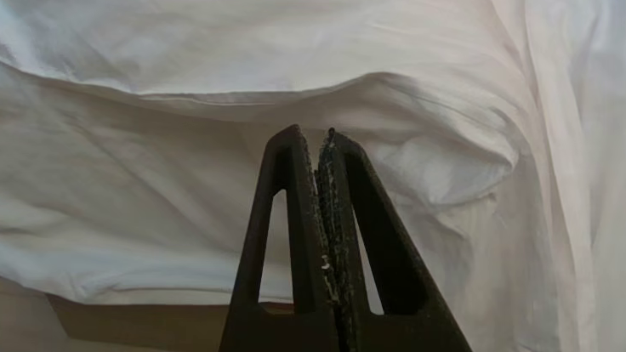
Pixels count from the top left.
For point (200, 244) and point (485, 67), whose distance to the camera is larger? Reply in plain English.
Point (200, 244) is deeper.

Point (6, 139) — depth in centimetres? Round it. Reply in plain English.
That's 51 cm.

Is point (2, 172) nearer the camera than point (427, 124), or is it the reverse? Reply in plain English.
Point (427, 124) is closest.

